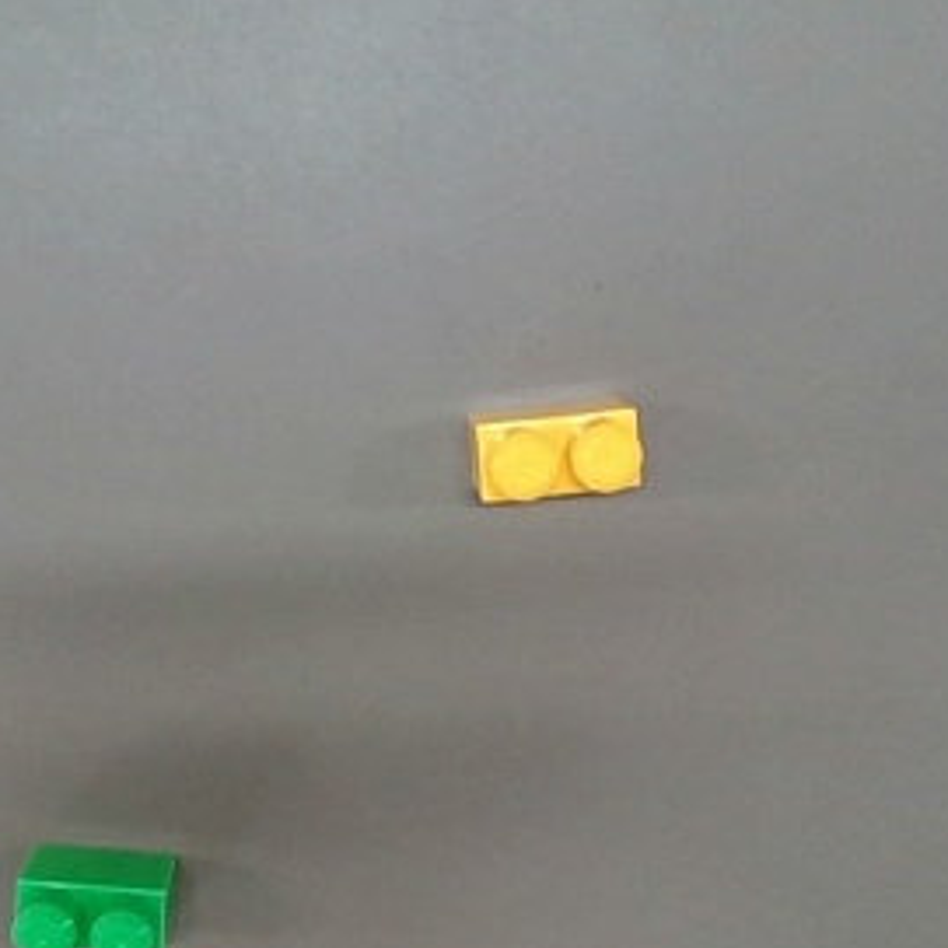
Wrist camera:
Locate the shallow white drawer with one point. I don't see the shallow white drawer anywhere in the frame.
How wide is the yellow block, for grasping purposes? 0.032 meters or so.
